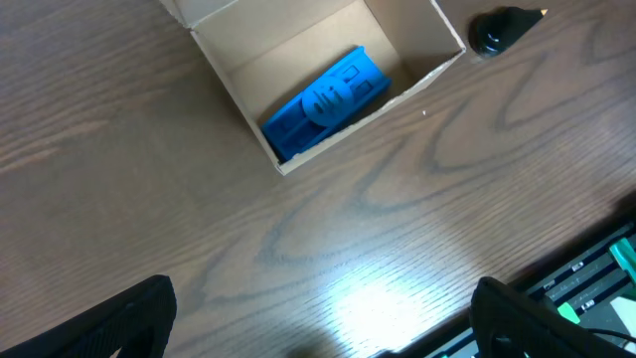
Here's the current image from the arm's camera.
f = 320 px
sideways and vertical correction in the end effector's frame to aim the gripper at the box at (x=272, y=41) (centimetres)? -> Left 5.3 cm, up 5.2 cm.
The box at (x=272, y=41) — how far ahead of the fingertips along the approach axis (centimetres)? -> 32.3 cm.
